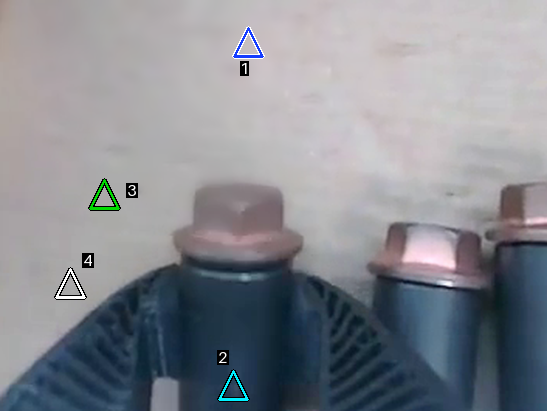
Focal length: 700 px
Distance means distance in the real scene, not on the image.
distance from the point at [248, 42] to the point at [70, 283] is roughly 6.8 centimeters
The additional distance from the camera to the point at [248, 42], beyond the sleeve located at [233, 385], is 3.9 centimeters.
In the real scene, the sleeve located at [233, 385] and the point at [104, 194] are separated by 6.5 centimeters, point to point.
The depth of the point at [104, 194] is 16.4 centimeters.
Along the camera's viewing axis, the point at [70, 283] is 16.4 centimeters out.
